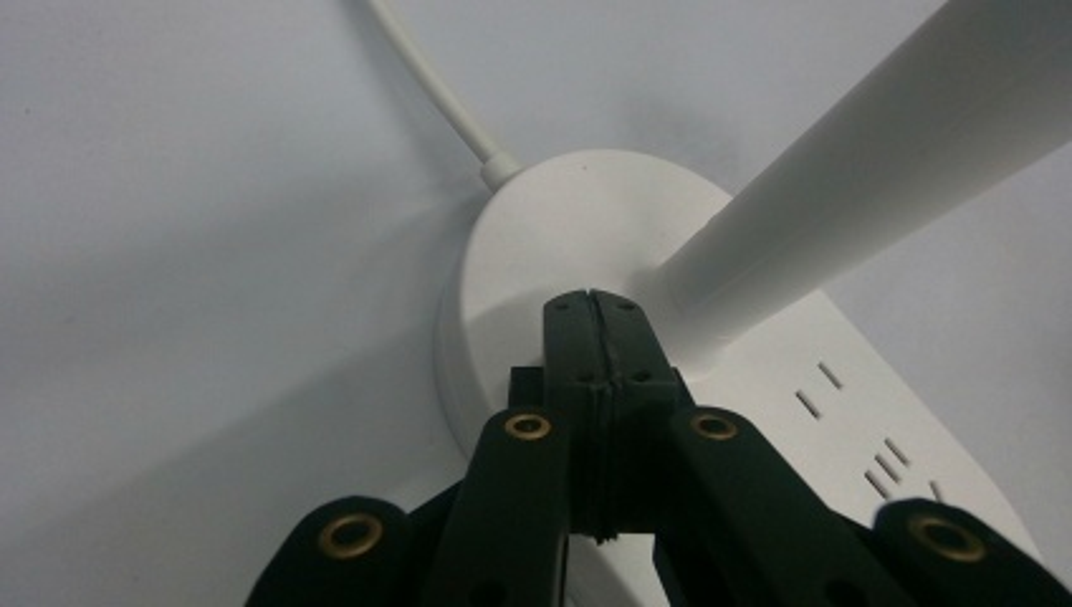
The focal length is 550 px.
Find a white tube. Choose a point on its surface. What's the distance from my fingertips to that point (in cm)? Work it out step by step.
Where the fingertips would meet: pixel (583, 340), depth ≈ 11.4 cm
White tube: pixel (954, 115), depth ≈ 6.3 cm
Ahead = object depth - fingertip depth = 6.3 - 11.4 = -5.1 cm
Right of the fingertips ≈ 3.9 cm
Down from the fingertips ≈ -2.9 cm
Straight-line distance = √(ahead² + right² + down²) = √((-5.1)² + 3.9² + (-2.9)²) = 7.0 cm
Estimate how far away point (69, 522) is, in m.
0.098
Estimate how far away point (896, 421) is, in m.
0.139
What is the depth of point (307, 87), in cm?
15.7
